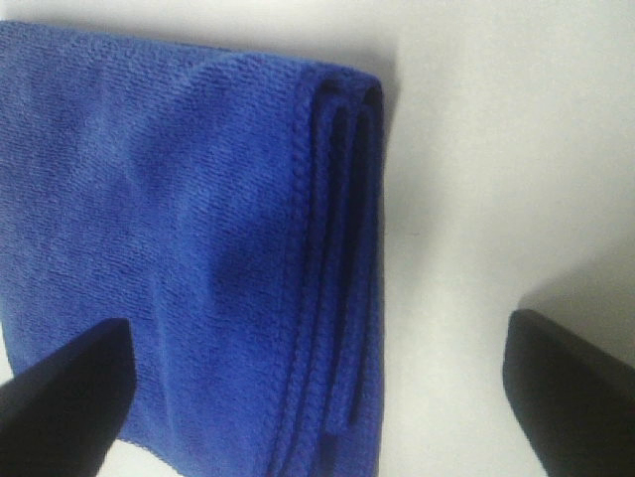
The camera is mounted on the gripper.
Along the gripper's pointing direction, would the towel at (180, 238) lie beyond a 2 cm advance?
yes
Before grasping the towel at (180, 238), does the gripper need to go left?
yes
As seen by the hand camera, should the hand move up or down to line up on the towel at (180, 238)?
up
